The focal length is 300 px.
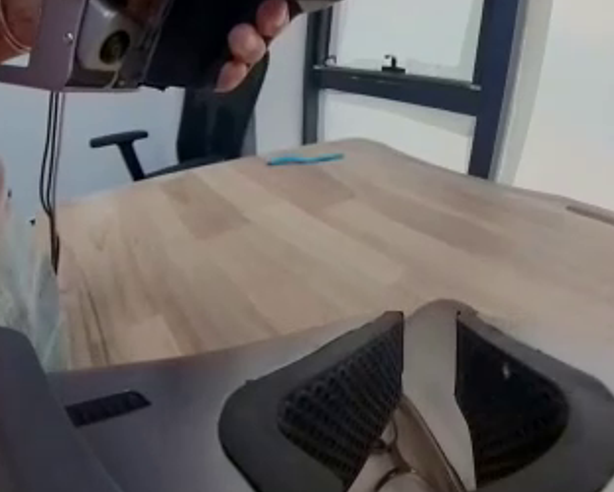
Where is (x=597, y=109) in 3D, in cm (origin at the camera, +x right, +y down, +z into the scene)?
(78.4, -35.5, 49.3)

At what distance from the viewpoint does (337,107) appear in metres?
1.302

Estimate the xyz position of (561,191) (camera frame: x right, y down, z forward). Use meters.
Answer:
(0.778, -0.135, 0.685)

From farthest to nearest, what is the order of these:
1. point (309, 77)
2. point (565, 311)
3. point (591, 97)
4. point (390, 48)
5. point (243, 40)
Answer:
point (309, 77), point (390, 48), point (591, 97), point (565, 311), point (243, 40)

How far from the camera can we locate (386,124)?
3.639ft

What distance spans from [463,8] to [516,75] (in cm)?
30.5

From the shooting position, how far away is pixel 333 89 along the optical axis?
1.244 m

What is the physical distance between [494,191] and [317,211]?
0.353 meters

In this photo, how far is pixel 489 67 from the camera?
62.9cm

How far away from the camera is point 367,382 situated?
9.4 cm

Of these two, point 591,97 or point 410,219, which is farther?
point 591,97

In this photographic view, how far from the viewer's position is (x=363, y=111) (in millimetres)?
1181

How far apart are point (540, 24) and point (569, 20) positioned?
0.303 feet

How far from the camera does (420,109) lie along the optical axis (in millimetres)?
947

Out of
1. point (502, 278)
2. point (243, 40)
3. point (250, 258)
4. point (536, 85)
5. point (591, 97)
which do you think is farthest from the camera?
point (536, 85)

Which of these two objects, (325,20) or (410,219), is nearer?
(410,219)

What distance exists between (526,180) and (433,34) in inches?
24.53

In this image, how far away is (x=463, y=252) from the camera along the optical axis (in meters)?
0.350

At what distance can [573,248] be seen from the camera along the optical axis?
31.8 centimetres

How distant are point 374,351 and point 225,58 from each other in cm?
15.0

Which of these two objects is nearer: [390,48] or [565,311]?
[565,311]

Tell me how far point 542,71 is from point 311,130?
1.093m

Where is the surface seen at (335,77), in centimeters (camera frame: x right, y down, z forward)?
(8.6, -73.8, 120.2)
